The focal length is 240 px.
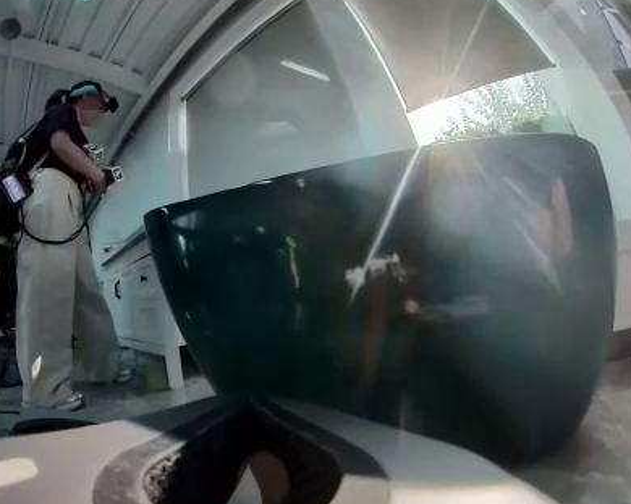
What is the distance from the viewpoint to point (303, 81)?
139.9 centimetres

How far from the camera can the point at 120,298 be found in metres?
1.165

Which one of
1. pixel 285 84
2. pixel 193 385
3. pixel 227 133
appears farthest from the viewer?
pixel 227 133

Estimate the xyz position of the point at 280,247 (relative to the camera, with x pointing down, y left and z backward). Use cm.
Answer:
(-0.7, 5.6, -39.4)

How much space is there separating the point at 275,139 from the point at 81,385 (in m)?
1.794

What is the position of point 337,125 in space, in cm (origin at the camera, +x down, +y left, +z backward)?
(-67.6, -13.5, -127.5)

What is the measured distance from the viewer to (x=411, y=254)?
0.341 metres

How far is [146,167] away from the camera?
2.125 metres

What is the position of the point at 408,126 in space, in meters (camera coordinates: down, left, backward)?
(-0.511, -0.395, -0.974)

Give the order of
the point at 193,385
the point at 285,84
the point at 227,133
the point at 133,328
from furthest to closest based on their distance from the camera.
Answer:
the point at 227,133, the point at 285,84, the point at 133,328, the point at 193,385

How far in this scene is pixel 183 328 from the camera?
50.7 centimetres

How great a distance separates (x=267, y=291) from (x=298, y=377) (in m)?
0.155

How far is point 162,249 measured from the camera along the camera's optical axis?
1.647 ft

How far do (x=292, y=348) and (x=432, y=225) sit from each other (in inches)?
11.07

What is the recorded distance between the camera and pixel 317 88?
1347mm

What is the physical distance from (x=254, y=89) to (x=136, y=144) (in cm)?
184.6

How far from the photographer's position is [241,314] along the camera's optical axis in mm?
415

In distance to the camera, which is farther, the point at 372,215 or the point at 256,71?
the point at 256,71

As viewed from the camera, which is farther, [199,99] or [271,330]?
[199,99]

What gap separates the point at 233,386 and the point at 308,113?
1442 mm

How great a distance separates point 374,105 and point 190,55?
2132 mm

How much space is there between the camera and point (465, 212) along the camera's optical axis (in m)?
0.322

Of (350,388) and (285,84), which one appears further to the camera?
(285,84)
